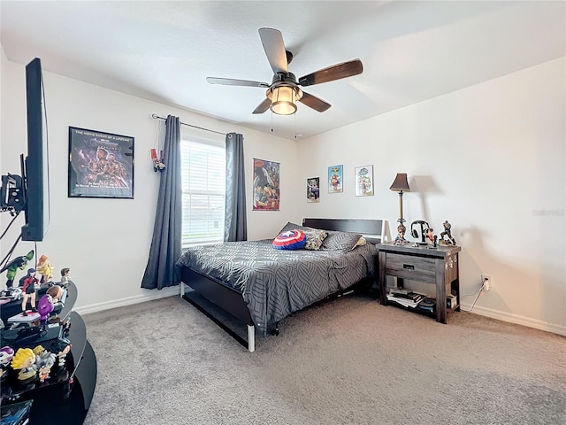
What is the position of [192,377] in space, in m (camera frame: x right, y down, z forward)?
(-0.61, 1.10, 1.64)

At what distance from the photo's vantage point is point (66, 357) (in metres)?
1.13

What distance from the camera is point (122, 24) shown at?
1.81m

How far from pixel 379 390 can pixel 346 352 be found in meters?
0.42

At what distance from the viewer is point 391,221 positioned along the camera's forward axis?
11.1 feet

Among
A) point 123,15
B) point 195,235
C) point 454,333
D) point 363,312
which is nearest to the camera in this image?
point 123,15

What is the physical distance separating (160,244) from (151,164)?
3.36 ft

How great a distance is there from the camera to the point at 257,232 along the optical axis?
4.21 m

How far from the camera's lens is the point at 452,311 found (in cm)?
264

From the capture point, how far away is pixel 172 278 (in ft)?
10.3

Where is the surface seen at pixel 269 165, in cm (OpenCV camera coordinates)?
(-24, -83, 431)

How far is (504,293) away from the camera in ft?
8.18

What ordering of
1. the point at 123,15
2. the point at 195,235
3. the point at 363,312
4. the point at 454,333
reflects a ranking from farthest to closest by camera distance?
the point at 195,235
the point at 363,312
the point at 454,333
the point at 123,15

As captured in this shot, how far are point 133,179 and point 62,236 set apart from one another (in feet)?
3.01

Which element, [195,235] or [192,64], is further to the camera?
[195,235]

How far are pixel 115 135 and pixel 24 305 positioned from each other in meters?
2.24

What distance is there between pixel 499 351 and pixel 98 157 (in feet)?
13.8

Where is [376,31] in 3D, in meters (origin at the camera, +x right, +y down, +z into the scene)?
(0.72, -1.40, 1.89)

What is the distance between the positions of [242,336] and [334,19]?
103 inches

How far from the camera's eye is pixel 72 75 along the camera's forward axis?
99.4 inches

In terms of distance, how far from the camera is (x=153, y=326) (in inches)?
93.2

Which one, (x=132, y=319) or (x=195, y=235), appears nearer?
(x=132, y=319)

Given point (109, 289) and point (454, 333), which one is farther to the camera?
point (109, 289)
